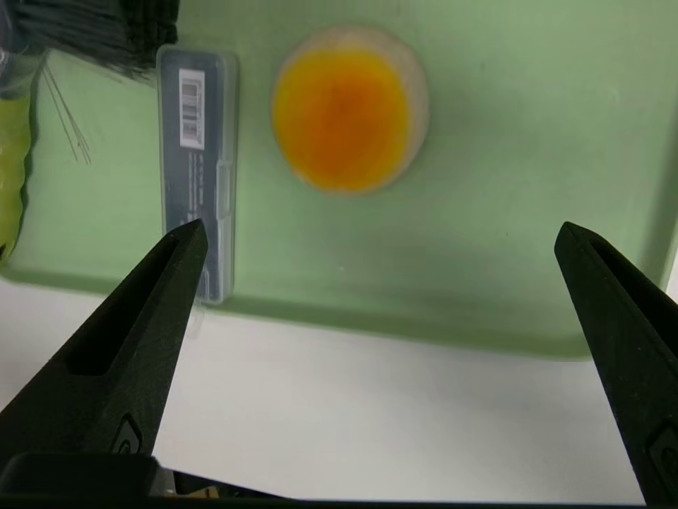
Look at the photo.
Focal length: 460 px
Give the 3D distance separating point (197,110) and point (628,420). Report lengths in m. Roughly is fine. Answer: 0.20
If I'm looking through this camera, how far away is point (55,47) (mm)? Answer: 203
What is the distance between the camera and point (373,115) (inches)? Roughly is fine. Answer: 7
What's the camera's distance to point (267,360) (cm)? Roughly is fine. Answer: 27
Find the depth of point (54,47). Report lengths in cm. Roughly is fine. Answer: 20
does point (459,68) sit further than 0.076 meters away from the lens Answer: yes
